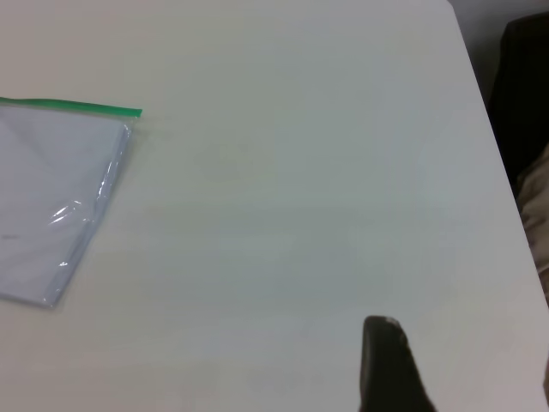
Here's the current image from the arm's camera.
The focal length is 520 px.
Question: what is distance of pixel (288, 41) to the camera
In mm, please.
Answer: Approx. 691 mm.

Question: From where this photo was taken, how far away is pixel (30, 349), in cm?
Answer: Approx. 47.5 cm.

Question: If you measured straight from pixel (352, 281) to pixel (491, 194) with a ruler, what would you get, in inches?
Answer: Approx. 7.3 in.

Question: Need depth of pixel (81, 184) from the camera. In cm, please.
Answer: Approx. 56.6 cm.

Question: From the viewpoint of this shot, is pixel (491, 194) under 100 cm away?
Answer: Yep.

